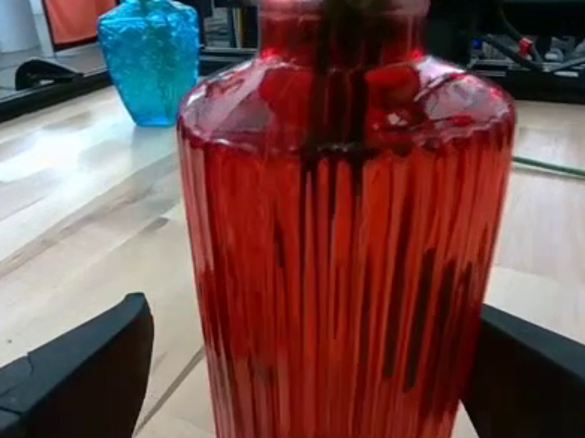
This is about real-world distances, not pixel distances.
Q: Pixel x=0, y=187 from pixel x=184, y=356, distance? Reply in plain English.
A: ~22.6 centimeters
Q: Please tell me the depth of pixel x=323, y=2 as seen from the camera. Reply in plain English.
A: 6.2 centimeters from the camera.
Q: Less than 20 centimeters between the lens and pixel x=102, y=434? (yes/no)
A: yes
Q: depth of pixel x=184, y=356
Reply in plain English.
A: That's 18.1 centimeters.
